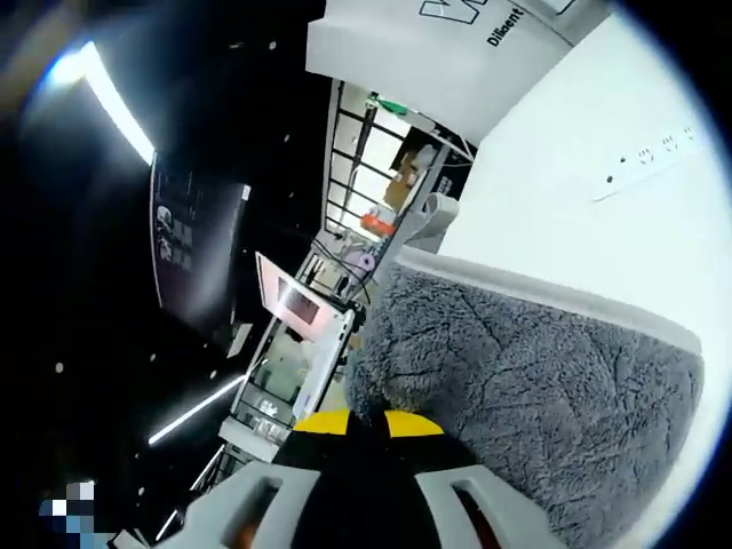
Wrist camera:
the surface at (317, 464) depth from viewpoint ... 6.2cm
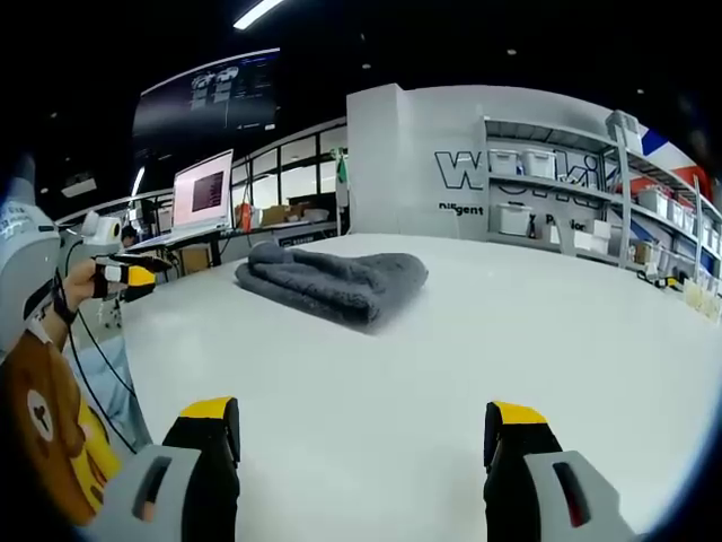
the surface at (414, 417) depth from viewpoint ... 14.5cm
